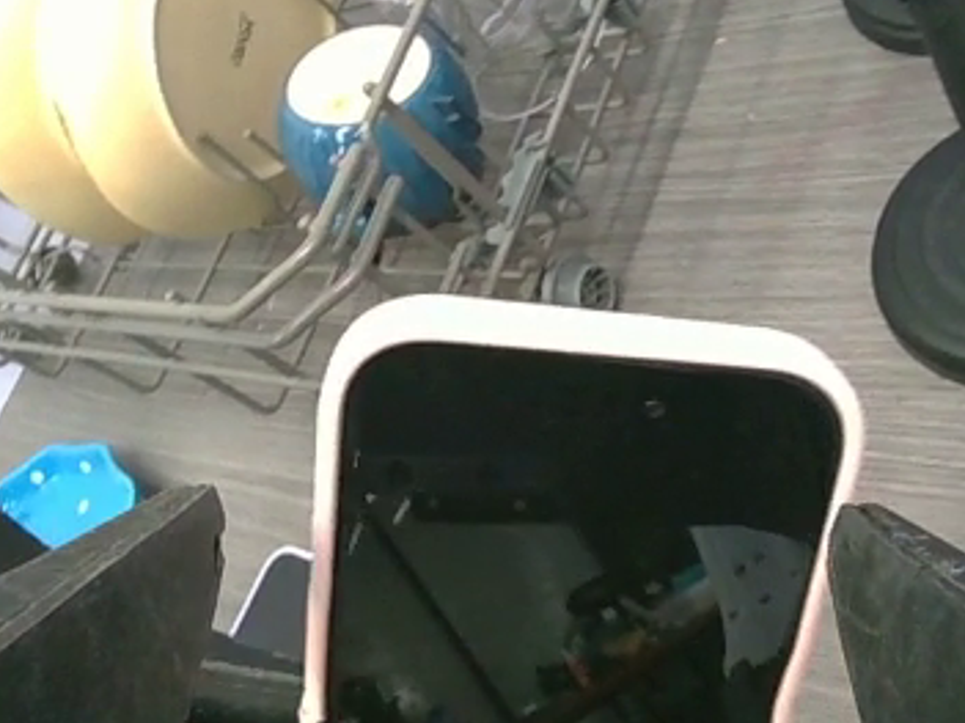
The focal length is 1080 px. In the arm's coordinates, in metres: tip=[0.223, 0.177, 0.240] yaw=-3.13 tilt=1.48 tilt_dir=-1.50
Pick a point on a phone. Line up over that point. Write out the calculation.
Phone: pixel (575, 504)
Spot straight below the gripper: (542, 544)
Gap right in the picture: about 0.006 m
Gap up in the picture: about 0.004 m
Picture right, in the arm's axes = (cos(yaw), sin(yaw)) = (cos(-3.13), sin(-3.13)) = (-1.000, -0.012)
Picture up, in the arm's axes = (-sin(yaw), cos(yaw)) = (0.012, -1.000)
Move = gap right * picture right + gap up * picture up = 0.006 * (-1.000, -0.012) + 0.004 * (0.012, -1.000) = (-0.006, -0.004) m
Goal = tip + move = (0.223, 0.177) + (-0.006, -0.004) = (0.217, 0.173) m
Length of the move = sqrt((-0.006)^2 + (-0.004)^2) = 0.007 m
Lined up already (within 0.02 m)? 0.007 < 0.02, so yes
